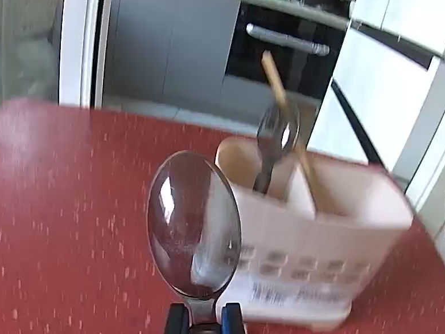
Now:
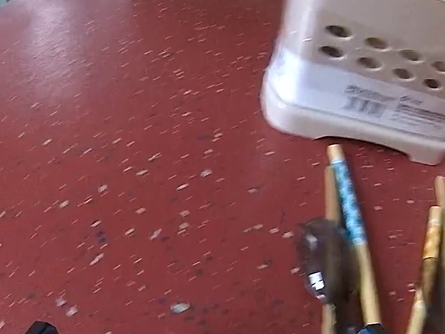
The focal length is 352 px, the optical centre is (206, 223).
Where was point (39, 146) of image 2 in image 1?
[9, 316]
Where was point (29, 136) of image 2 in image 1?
[0, 303]
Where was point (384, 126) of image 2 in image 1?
[286, 309]
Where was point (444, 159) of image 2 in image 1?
[344, 324]
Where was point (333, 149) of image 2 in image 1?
hidden
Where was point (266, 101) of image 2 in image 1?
hidden
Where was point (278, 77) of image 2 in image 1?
hidden
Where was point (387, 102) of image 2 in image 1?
[288, 293]
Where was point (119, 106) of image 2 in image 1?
[72, 282]
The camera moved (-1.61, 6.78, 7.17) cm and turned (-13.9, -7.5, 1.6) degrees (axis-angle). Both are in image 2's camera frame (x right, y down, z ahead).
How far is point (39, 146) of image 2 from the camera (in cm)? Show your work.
In image 1: (9, 316)
Lens distortion: too large to triangulate
Depth ≈ 21.6 cm
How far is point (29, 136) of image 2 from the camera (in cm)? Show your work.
In image 1: (0, 303)
Lens distortion: too large to triangulate
Depth ≈ 22.1 cm
